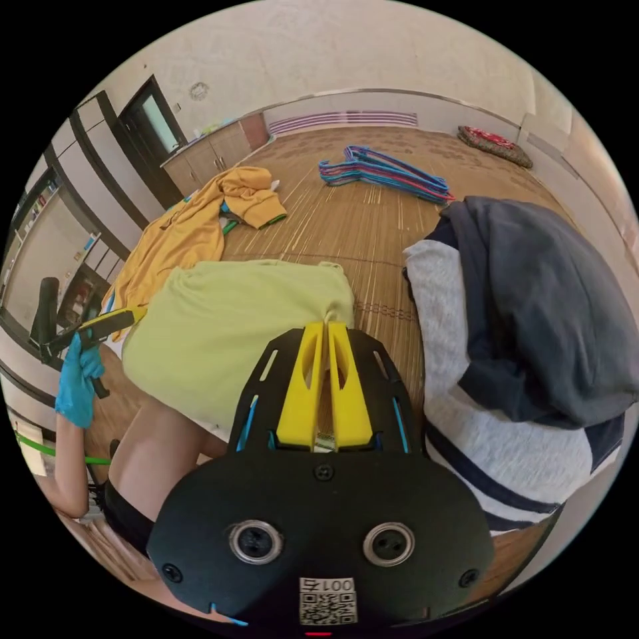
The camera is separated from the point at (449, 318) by one hundred thirty-seven millimetres.
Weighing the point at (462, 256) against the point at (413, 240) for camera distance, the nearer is the point at (462, 256).
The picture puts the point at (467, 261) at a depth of one hundred twenty-six millimetres.
